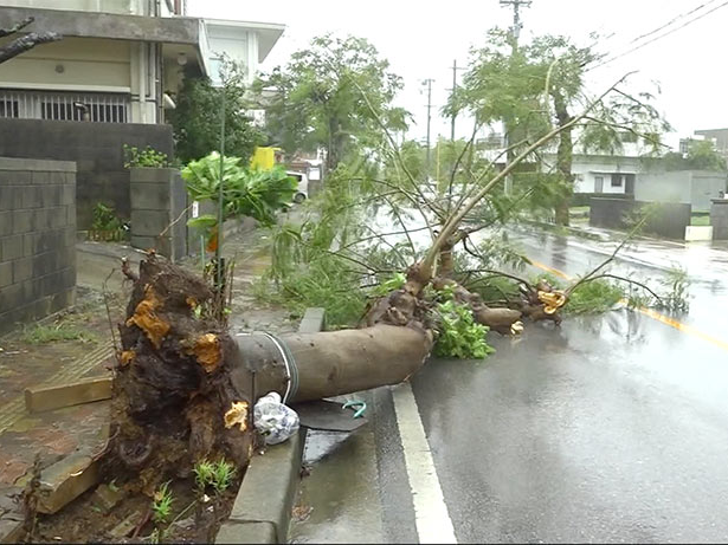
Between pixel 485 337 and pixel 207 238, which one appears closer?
pixel 207 238

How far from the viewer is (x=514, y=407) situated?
585cm

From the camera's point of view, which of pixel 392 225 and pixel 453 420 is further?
pixel 392 225

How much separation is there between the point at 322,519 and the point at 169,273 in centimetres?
150

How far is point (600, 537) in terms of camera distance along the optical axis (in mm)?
3590

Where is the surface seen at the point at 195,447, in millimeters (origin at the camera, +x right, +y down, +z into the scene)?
(-854, 892, 4231)

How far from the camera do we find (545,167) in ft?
32.3

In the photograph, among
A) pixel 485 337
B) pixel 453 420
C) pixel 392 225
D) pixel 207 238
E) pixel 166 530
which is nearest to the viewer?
pixel 166 530

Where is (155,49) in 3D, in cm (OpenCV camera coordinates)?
(-398, -428, 1594)

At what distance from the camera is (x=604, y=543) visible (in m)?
3.53

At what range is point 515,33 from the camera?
525 inches

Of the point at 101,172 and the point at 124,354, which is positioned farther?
the point at 101,172

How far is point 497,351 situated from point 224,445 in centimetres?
409

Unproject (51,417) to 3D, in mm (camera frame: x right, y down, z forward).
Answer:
(-1998, 933, 5371)

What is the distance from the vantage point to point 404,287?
6.95 m

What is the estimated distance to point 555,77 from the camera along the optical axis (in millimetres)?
9326

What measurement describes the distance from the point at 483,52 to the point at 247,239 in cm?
845

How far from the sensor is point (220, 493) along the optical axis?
159 inches

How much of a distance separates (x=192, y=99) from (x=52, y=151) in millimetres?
5689

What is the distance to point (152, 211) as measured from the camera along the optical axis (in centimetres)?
1285

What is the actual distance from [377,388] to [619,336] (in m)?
3.38

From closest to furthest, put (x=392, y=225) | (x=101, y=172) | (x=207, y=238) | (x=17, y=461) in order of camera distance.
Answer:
(x=17, y=461) < (x=207, y=238) < (x=392, y=225) < (x=101, y=172)

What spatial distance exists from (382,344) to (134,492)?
2.16 m
